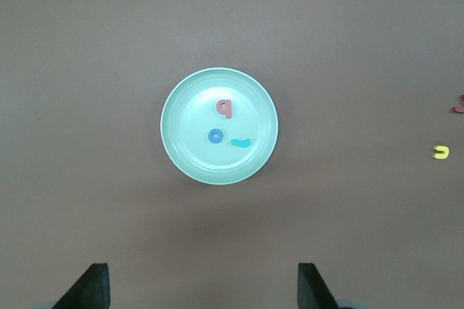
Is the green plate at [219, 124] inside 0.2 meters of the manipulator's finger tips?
No
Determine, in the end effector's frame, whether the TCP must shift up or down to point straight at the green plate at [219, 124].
Up
